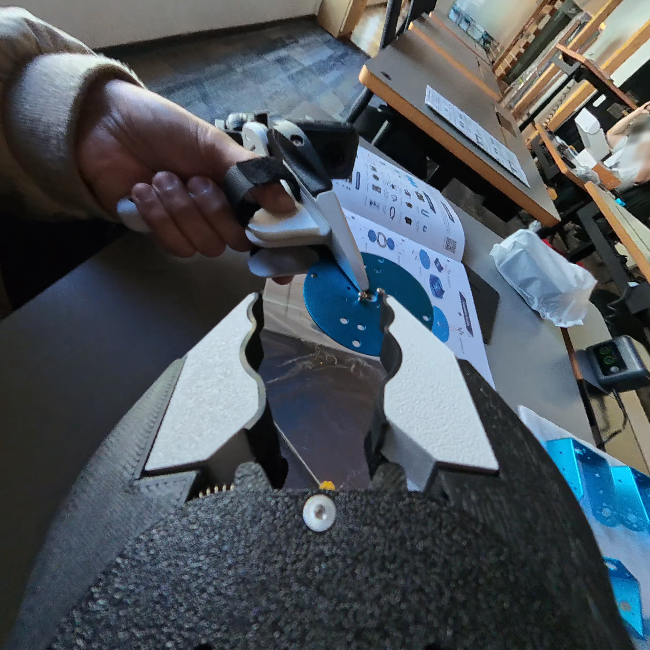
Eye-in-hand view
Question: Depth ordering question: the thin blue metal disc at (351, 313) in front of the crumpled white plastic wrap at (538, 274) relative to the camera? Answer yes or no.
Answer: Yes.

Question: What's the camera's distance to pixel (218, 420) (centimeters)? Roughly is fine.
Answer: Approx. 7 cm.

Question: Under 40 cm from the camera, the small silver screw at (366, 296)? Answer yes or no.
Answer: Yes.

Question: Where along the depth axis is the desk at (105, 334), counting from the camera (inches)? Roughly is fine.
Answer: Approx. 7 in.

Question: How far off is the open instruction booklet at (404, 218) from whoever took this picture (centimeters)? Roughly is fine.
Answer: Approx. 40 cm.

